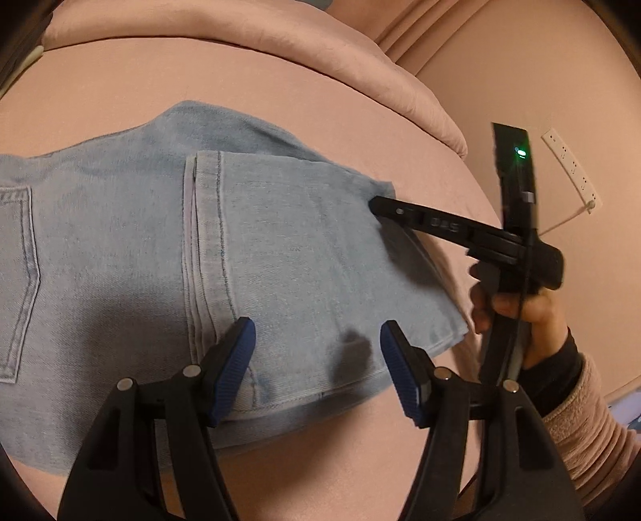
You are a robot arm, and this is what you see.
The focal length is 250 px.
What distance is the surface at (424,437) from the camera at? Use m. No need to be exact. Return JSON. Answer: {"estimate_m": 0.12}
What distance is the surface at (166,259) from the camera at? Use m. No need to be exact. Return JSON. Answer: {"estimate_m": 0.10}
What distance is the surface at (357,309) from the camera at? Use m. No need to be exact. Return JSON. Answer: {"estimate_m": 0.15}
What distance is the surface at (280,209) from the camera at? Use m. No need to be exact. Return JSON. Answer: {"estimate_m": 0.15}
What distance is the surface at (322,179) from the camera at? Use m. No need to be exact. Return JSON. Answer: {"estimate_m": 0.18}
What distance is the surface at (232,266) from the camera at? Use m. No need to be exact. Return JSON. Answer: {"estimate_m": 0.12}
